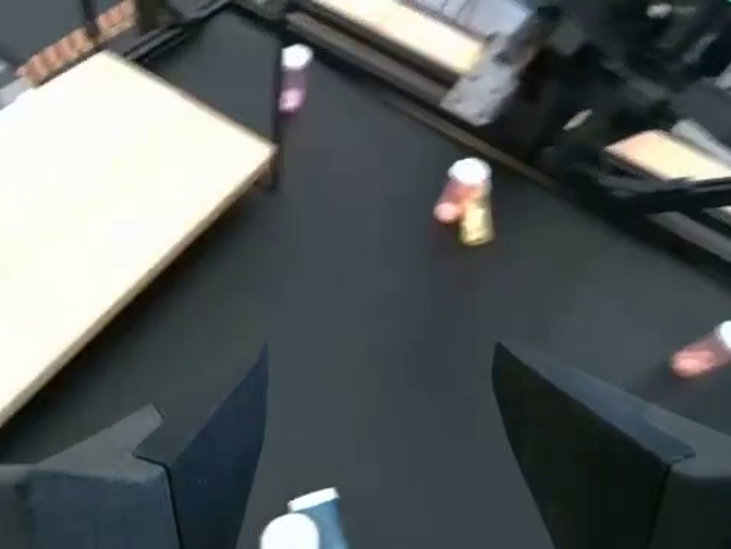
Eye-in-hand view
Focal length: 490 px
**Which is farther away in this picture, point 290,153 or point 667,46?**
Point 290,153

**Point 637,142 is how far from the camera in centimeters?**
~60.6 cm

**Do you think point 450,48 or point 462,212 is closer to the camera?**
Point 462,212

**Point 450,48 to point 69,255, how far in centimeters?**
~51.4 cm

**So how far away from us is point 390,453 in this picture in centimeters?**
~35.0 cm

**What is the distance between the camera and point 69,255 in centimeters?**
~32.8 cm

